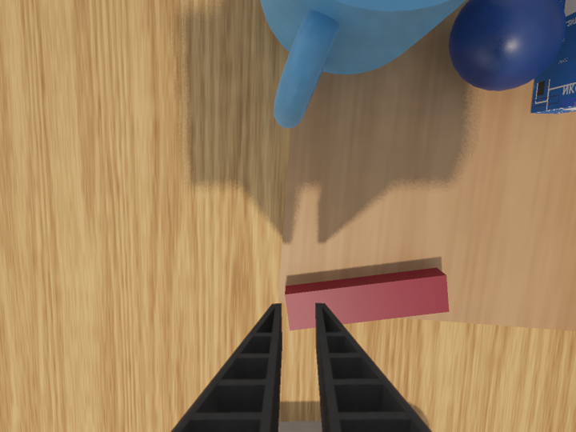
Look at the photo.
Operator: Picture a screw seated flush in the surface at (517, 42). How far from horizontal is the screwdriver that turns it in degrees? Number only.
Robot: 67
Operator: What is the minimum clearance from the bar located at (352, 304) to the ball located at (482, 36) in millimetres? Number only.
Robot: 80
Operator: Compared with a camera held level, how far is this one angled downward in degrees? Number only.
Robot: 81
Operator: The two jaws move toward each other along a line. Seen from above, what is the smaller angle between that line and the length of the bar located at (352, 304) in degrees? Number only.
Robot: 6
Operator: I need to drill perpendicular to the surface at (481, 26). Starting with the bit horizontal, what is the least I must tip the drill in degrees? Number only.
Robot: 40
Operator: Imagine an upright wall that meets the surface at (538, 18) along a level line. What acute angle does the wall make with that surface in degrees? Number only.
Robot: 83
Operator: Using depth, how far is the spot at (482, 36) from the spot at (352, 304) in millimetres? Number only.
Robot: 118
